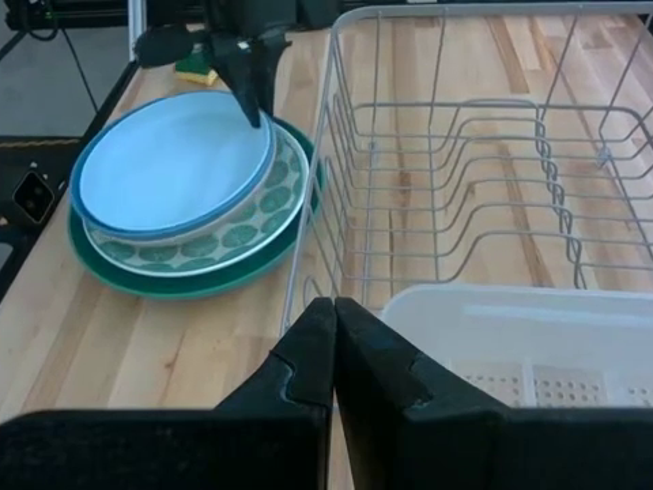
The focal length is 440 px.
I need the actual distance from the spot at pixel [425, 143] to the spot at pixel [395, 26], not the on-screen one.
Roughly 27.2cm in a straight line.
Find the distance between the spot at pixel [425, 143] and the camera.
Depth: 50.3cm.
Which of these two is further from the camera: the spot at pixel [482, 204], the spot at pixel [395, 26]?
The spot at pixel [395, 26] is deeper.
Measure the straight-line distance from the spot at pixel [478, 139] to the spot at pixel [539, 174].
~7.7cm
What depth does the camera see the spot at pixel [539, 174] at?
Estimated at 46.6cm.
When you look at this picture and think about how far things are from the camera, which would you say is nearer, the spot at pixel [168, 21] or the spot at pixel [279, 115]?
I'd say the spot at pixel [279, 115].
